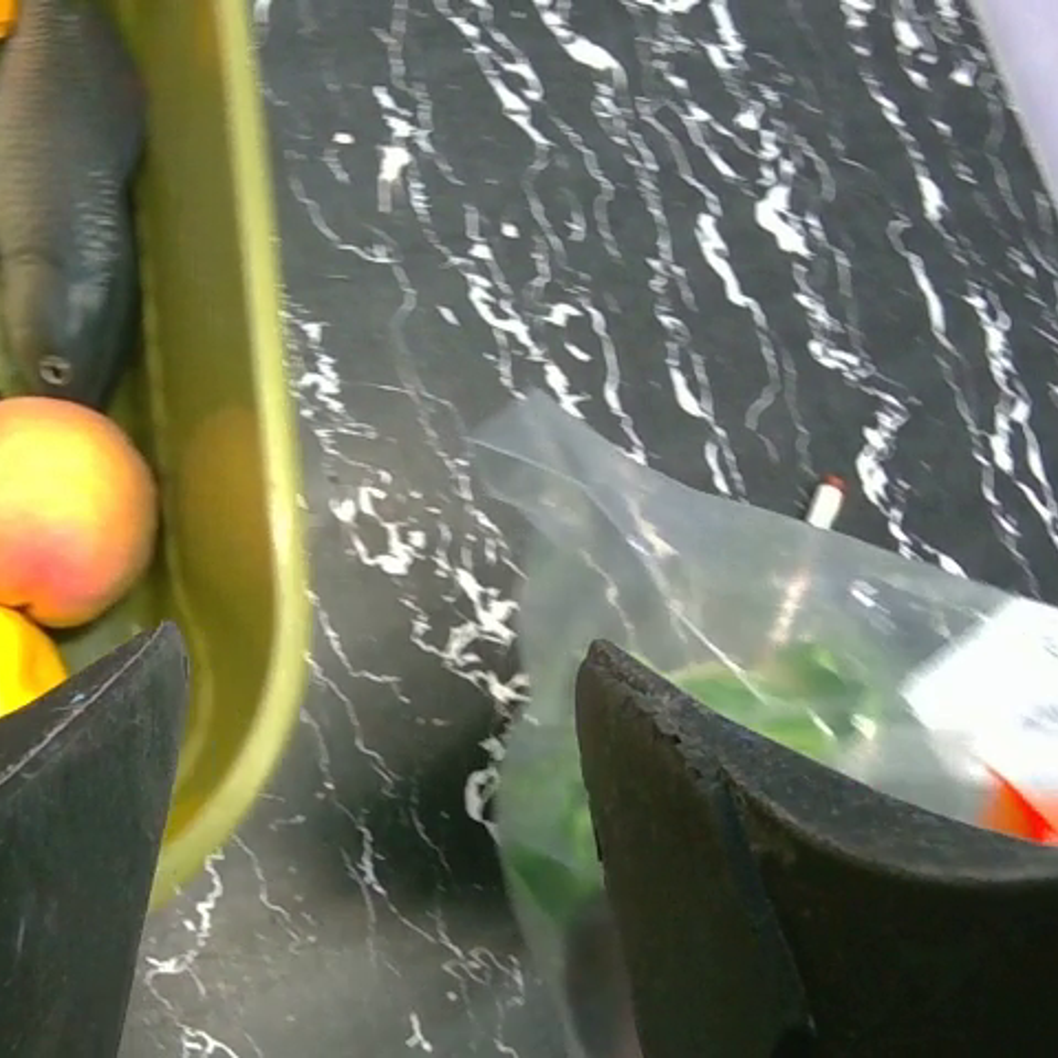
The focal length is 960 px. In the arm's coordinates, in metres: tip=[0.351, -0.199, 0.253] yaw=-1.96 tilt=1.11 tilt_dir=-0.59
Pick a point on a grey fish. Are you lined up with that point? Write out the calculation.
Grey fish: at (65, 120)
Where the gripper would land if lowered vertically: (260, 680)
Offset right in the picture ≈ -0.051 m
Offset up in the picture ≈ 0.194 m
Picture right, in the arm's axes = (cos(yaw), sin(yaw)) = (cos(-1.96), sin(-1.96)) = (-0.379, -0.925)
Picture up, in the arm's axes = (-sin(yaw), cos(yaw)) = (0.925, -0.379)
Move = offset right * picture right + offset up * picture up = -0.051 * (-0.379, -0.925) + 0.194 * (0.925, -0.379) = (0.199, -0.026) m
Target = tip + move = (0.351, -0.199) + (0.199, -0.026) = (0.550, -0.225) m
Distance to move = sqrt(0.199^2 + (-0.026)^2) = 0.201 m
Lined up (within 0.02 m)? 0.201 >= 0.02, so no
